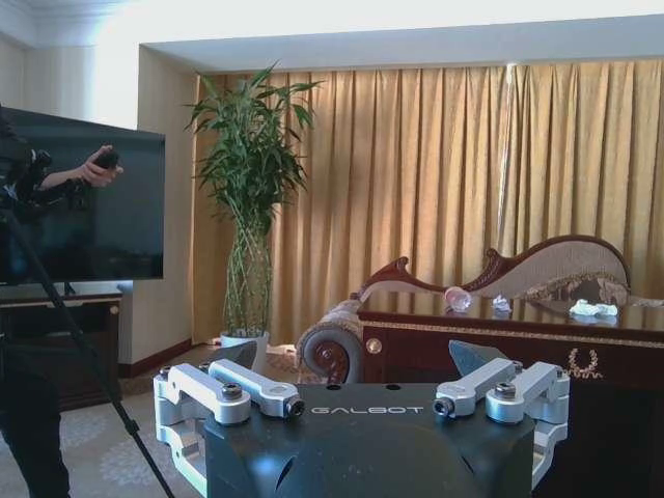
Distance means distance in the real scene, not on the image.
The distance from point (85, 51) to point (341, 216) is 7.0ft.
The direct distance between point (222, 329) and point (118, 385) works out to 3.7ft.
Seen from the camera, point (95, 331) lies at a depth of 7.5ft.
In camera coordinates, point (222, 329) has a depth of 11.4ft.
